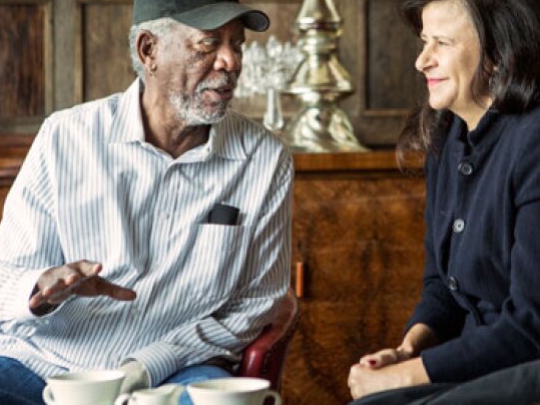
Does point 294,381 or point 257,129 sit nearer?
point 257,129

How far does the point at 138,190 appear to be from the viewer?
2.22m

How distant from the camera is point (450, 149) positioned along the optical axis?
6.76 ft

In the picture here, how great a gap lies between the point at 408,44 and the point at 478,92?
2709 millimetres

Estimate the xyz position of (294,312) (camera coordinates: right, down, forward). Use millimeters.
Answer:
(48, 216, 2200)

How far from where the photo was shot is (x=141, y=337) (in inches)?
84.4

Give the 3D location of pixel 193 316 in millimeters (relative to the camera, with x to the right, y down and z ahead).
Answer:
(-146, 219, 2155)

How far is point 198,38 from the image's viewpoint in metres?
2.22

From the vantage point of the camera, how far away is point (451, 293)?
208cm

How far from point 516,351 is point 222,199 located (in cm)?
72

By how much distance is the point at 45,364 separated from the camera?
84.0 inches

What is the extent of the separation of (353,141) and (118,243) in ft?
5.07

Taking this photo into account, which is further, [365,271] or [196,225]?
[365,271]

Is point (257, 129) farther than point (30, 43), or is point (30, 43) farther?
point (30, 43)

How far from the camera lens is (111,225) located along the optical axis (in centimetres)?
219

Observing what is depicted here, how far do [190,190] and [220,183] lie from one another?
0.20ft

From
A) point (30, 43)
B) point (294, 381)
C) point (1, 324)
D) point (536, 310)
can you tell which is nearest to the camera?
point (536, 310)

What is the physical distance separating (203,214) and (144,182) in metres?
0.13

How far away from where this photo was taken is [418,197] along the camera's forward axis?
319cm

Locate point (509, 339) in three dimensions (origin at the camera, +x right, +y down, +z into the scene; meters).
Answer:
(0.38, 0.22, 1.76)

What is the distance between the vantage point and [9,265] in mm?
2154

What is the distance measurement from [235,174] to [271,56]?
1786mm

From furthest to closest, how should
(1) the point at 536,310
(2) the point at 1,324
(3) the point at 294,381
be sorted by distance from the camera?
(3) the point at 294,381, (2) the point at 1,324, (1) the point at 536,310
